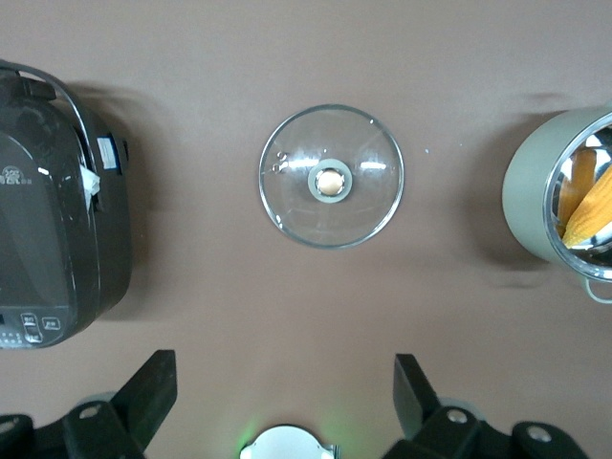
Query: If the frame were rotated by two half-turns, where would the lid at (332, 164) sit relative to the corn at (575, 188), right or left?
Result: Left
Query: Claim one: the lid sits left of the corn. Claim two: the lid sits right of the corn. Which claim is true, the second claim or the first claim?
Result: The first claim
